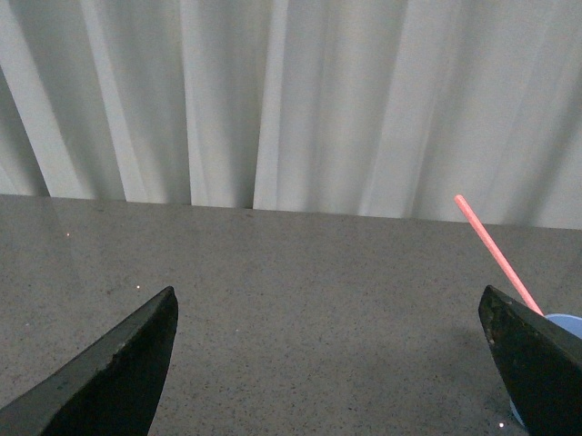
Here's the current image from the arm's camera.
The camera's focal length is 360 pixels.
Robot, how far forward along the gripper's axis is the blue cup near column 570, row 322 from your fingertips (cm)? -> 17 cm
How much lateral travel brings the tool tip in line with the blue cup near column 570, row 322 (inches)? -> Right: 10 in
